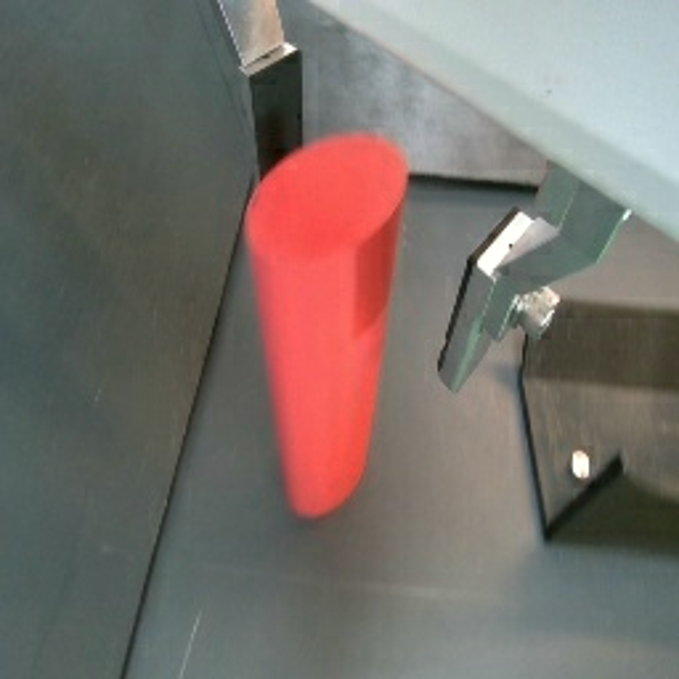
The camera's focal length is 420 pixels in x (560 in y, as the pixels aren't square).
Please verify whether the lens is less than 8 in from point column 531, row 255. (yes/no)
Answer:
Yes.
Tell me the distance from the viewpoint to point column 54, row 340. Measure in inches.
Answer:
That's 7.9 in.
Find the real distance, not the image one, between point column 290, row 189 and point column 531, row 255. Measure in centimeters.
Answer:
Estimated: 6.6 cm.
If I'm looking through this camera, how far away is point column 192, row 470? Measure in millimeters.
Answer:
Around 242 mm.
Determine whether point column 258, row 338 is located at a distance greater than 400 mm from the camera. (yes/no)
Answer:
No.
